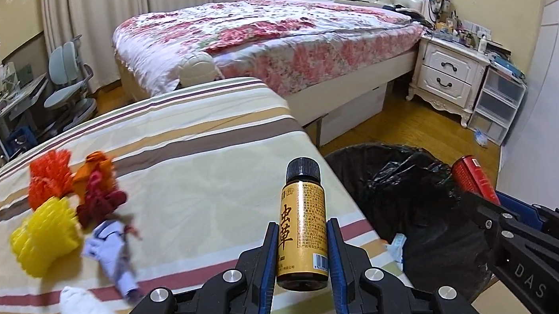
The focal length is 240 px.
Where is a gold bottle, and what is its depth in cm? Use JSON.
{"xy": [302, 220], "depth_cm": 10.8}
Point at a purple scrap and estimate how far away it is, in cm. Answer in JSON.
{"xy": [113, 256], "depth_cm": 11.7}
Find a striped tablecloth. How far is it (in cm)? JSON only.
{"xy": [188, 157], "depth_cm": 22.2}
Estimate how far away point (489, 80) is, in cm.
124.3
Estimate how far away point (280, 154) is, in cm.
23.2
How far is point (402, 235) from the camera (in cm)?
36.6
